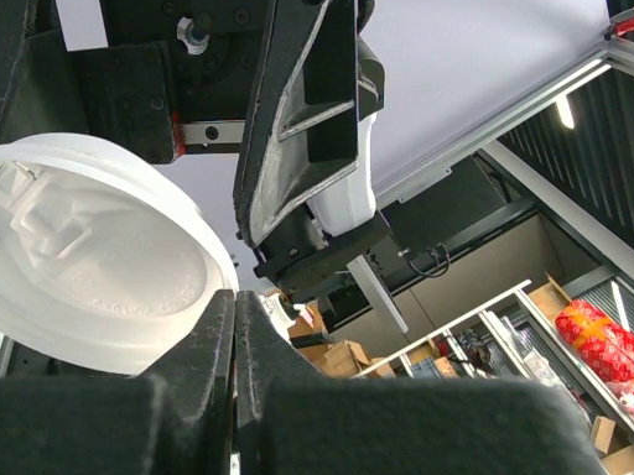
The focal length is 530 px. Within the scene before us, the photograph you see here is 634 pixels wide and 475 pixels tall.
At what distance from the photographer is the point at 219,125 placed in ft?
0.719

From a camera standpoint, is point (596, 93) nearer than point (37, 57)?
No

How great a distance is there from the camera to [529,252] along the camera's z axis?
483.6 centimetres

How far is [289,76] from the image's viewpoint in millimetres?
155

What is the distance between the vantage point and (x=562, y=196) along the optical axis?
15.683 feet

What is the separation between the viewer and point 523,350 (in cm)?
434.1

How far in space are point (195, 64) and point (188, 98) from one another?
0.015m

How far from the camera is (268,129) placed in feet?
0.488

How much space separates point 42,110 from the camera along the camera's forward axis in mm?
186

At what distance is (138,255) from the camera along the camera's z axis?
0.531ft

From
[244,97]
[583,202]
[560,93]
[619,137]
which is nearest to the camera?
[244,97]

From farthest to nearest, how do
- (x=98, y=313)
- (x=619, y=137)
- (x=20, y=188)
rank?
1. (x=619, y=137)
2. (x=98, y=313)
3. (x=20, y=188)

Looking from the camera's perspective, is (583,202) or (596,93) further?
(583,202)

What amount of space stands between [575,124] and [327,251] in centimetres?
423.8

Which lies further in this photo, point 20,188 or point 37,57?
point 37,57

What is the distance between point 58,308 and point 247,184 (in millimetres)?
82

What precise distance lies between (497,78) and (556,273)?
4.265 m

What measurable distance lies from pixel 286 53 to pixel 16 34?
0.337 feet

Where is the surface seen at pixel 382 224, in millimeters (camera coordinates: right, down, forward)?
(61, -13, 538)

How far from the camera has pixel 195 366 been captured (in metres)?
0.086

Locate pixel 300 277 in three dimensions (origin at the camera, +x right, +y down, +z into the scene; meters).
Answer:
(-0.019, 0.041, 0.545)

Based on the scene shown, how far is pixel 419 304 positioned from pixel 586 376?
4.580 ft

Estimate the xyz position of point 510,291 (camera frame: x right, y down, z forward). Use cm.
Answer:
(152.6, 42.9, 451.7)
